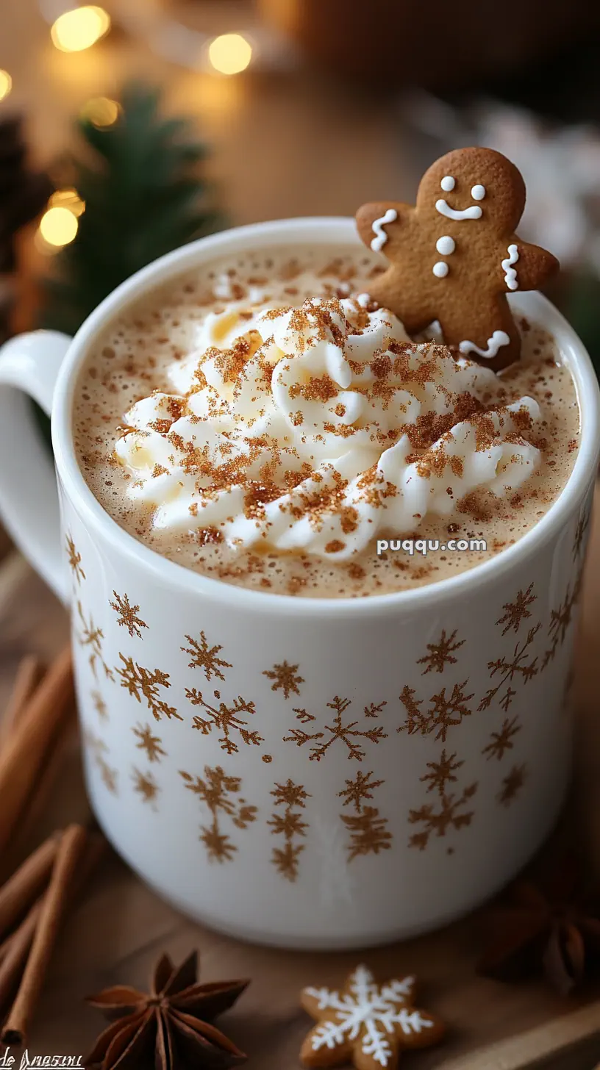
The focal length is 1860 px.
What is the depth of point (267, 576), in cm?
29.6
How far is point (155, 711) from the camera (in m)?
0.312
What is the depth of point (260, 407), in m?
0.313
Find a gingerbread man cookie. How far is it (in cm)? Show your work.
Pixel: (457, 255)
Endpoints: (447, 154), (473, 358)
Apparent size = √((473 − 447)² + (358 − 154)²) = 206 px
True size ≈ 3.6 cm
Depth = focal length × true size / apparent size = 1860 × 3.6 / 206 = 32.5 cm
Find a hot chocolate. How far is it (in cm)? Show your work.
Pixel: (314, 431)
Endpoints: (79, 400), (571, 464)
Apparent size = √((571 − 79)² + (464 − 400)²) = 496 px
True size ≈ 8.3 cm
Depth = focal length × true size / apparent size = 1860 × 8.3 / 496 = 31.1 cm
